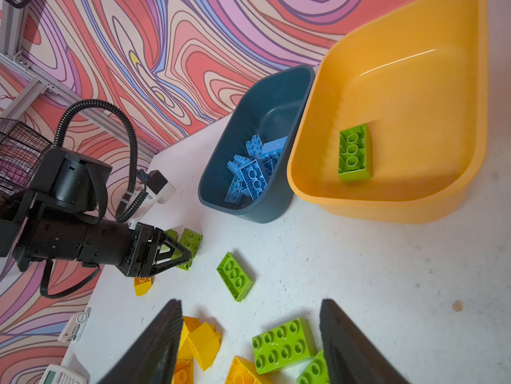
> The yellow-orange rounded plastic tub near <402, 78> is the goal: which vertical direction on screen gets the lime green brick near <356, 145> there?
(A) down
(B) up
B
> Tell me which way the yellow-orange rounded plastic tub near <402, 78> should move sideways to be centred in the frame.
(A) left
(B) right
A
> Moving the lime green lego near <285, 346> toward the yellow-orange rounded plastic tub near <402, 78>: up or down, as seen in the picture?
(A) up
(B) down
A
